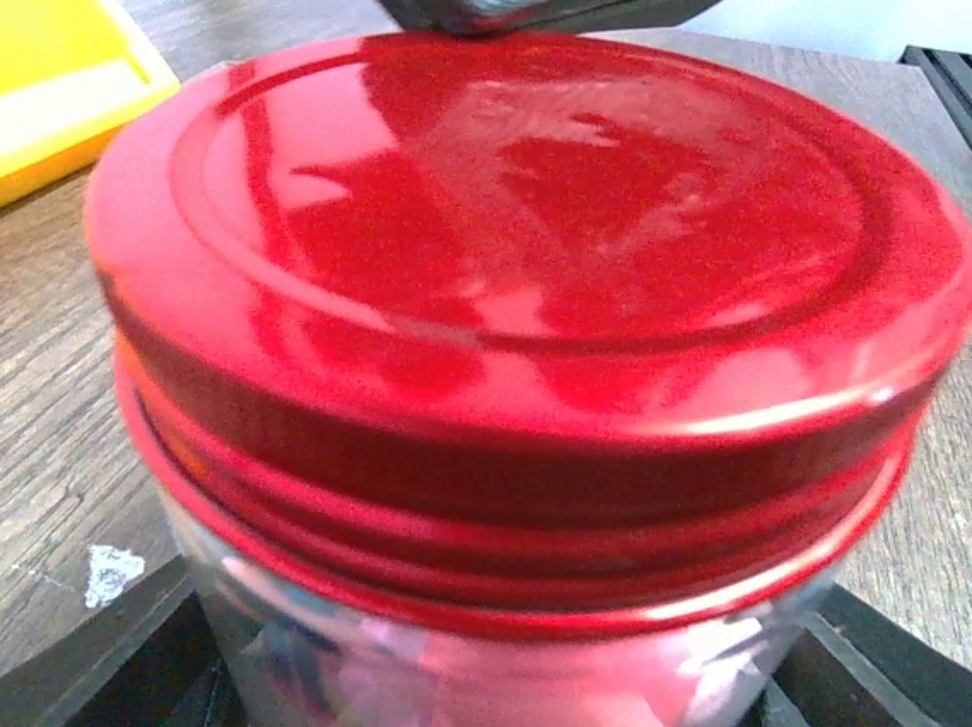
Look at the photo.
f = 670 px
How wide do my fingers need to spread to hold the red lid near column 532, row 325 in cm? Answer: approximately 6.1 cm
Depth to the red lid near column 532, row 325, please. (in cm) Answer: approximately 4.5 cm
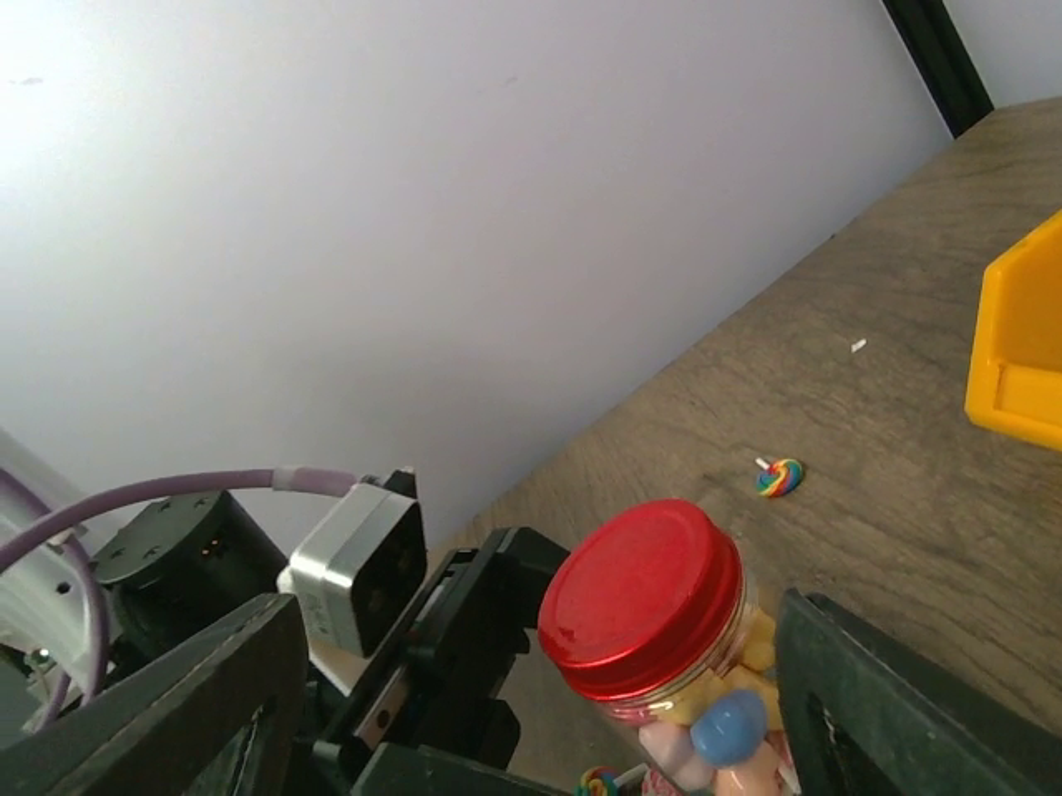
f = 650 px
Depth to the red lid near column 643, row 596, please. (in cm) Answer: approximately 18.1 cm
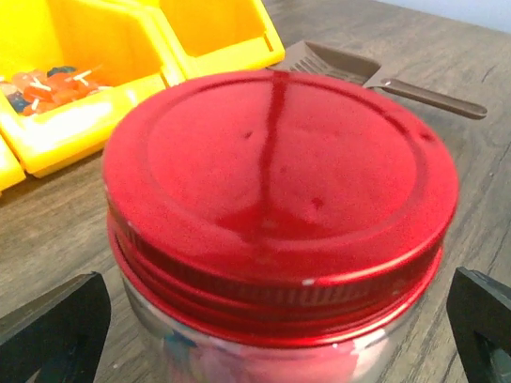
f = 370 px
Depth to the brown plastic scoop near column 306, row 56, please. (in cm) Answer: approximately 39.1 cm
